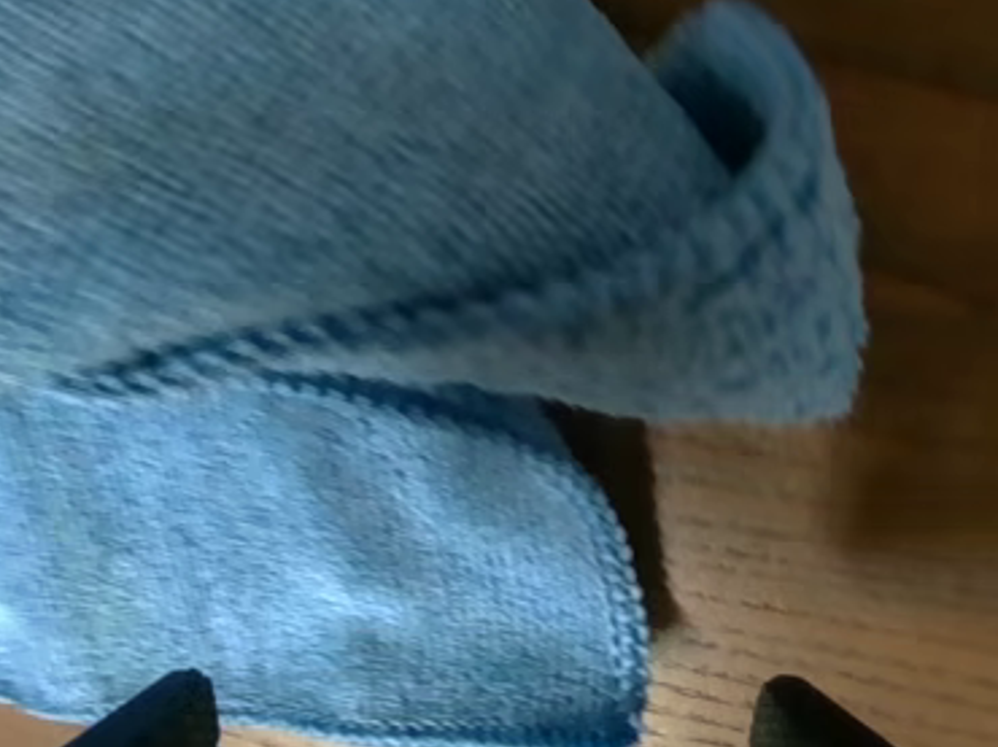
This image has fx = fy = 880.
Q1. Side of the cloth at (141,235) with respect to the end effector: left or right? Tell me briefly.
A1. I'm going with left.

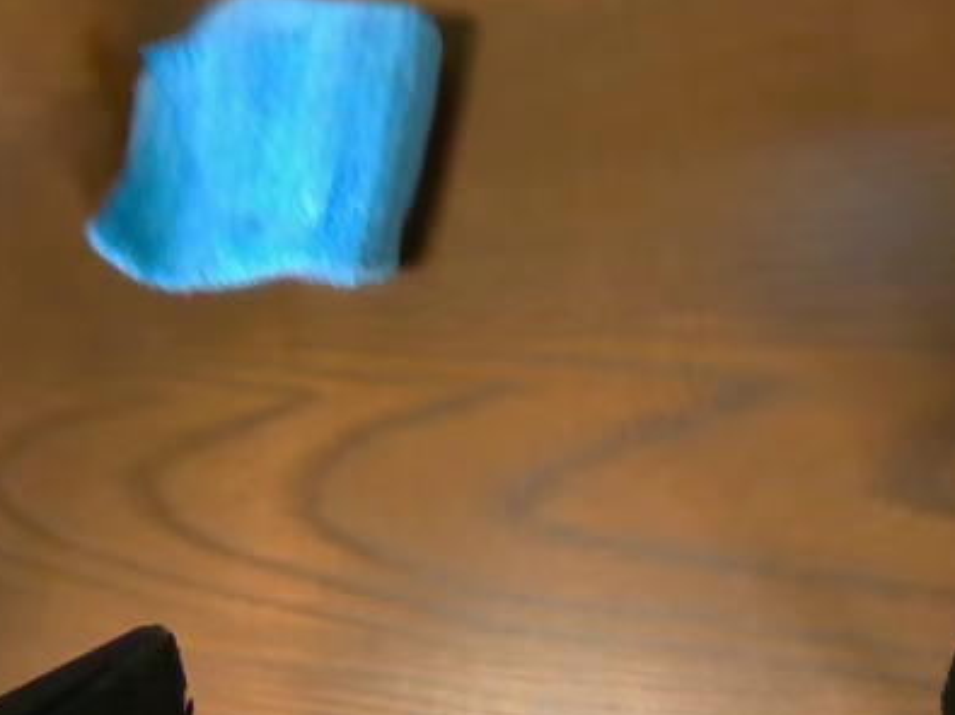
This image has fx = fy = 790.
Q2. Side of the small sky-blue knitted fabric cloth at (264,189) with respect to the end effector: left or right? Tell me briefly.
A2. I'm going with left.

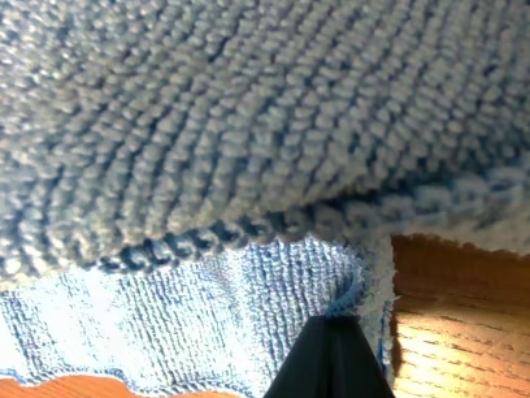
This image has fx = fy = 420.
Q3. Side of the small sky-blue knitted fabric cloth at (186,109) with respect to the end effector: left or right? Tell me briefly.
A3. I'm going with left.

